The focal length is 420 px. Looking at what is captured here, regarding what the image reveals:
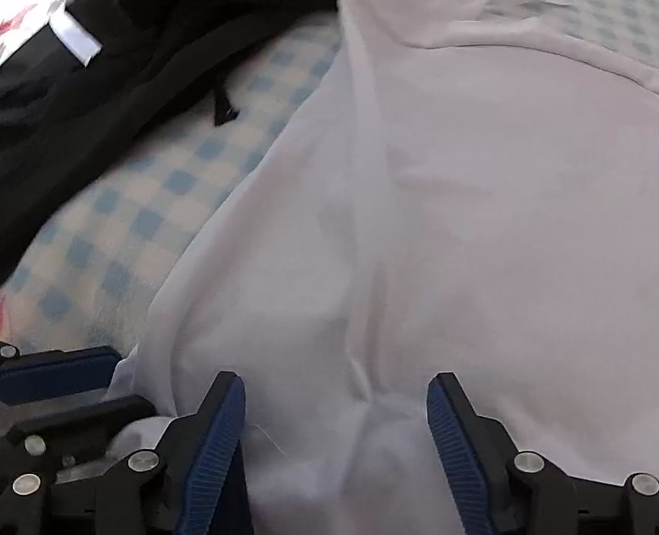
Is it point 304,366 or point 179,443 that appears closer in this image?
point 179,443

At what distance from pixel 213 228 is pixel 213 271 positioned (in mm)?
18

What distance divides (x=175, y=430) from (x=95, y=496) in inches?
1.09

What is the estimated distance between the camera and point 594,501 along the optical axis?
0.203 ft

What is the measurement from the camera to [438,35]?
0.718 ft

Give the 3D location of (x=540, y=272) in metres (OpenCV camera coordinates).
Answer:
(0.076, 0.002, 0.137)

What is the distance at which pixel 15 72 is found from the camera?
9.23 inches

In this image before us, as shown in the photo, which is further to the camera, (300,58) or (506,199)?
(300,58)

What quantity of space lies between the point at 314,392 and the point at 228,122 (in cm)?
15.4

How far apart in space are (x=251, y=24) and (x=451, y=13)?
134mm

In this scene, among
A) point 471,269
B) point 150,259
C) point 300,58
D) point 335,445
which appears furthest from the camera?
point 300,58

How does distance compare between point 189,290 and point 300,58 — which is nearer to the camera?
point 189,290

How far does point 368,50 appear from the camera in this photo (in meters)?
0.209

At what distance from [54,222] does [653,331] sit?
10.73 inches

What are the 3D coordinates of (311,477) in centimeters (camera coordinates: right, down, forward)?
(-0.5, 6.2, 11.1)

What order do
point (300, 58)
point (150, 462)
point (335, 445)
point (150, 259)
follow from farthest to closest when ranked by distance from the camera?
point (300, 58)
point (150, 259)
point (335, 445)
point (150, 462)

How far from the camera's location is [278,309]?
0.143 m

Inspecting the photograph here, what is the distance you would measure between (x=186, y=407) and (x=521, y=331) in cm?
11.7

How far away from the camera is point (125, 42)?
0.771ft

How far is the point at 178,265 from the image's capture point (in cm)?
14.7

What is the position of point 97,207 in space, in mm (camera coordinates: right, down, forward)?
(-114, -30, 180)

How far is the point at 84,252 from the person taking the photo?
169 millimetres

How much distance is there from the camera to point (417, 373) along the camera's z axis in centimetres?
12.4
